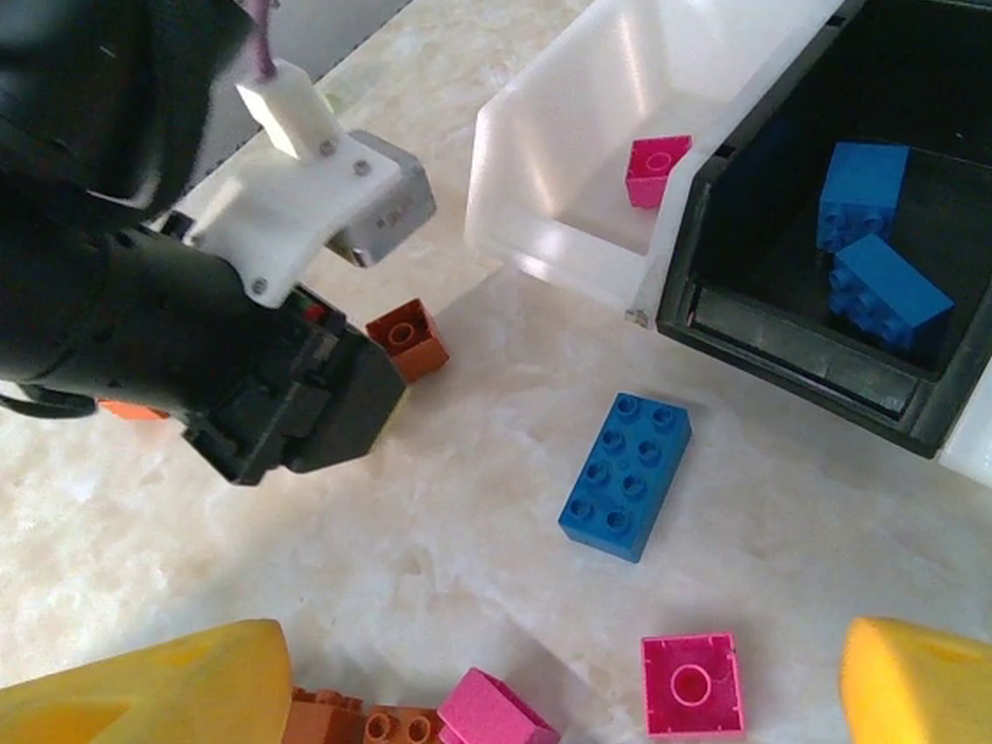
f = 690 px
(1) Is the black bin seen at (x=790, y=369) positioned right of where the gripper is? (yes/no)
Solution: yes
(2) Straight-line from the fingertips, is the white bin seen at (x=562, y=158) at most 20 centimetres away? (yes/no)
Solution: no
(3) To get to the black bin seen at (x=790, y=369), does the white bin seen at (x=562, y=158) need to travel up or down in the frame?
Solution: down
